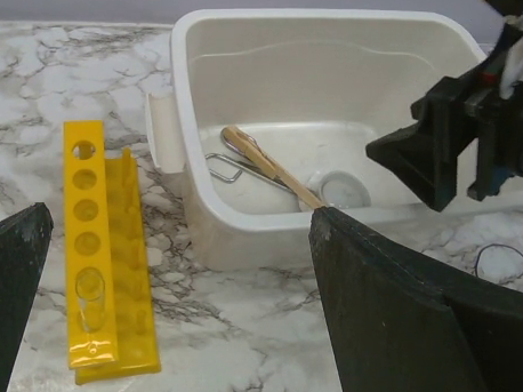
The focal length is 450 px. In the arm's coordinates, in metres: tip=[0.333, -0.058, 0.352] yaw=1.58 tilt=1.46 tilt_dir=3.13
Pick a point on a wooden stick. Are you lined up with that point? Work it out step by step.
Wooden stick: at (234, 134)
Spot straight below the gripper: (138, 369)
Offset right in the image ≈ 0.099 m
Offset up in the image ≈ 0.270 m
Image right, in the arm's axes = (cos(yaw), sin(yaw)) = (cos(1.58), sin(1.58)) = (-0.009, 1.000)
Image up, in the arm's axes = (-sin(yaw), cos(yaw)) = (-1.000, -0.009)
Move = offset right * image right + offset up * image up = 0.099 * (-0.009, 1.000) + 0.270 * (-1.000, -0.009) = (-0.271, 0.097) m
New position = tip + move = (0.333, -0.058) + (-0.271, 0.097) = (0.062, 0.039) m
Length of the move = sqrt((-0.271)^2 + 0.097^2) = 0.288 m
Lined up (within 0.02 m)? 0.288 >= 0.02, so no
